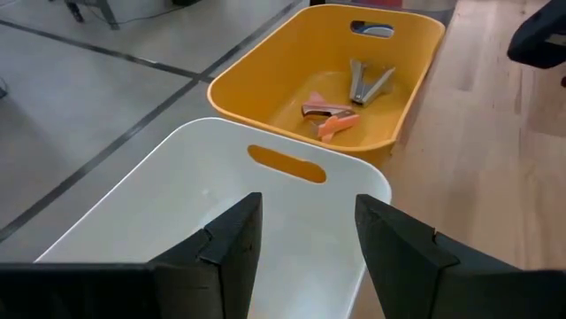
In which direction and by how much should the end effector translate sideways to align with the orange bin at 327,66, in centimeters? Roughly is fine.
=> 4cm right
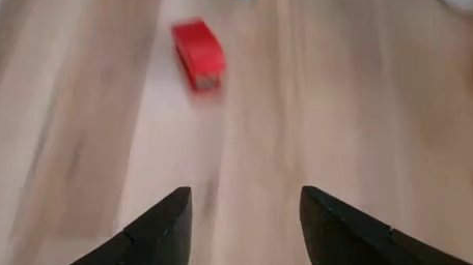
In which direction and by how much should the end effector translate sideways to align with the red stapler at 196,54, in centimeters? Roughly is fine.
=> 2cm left
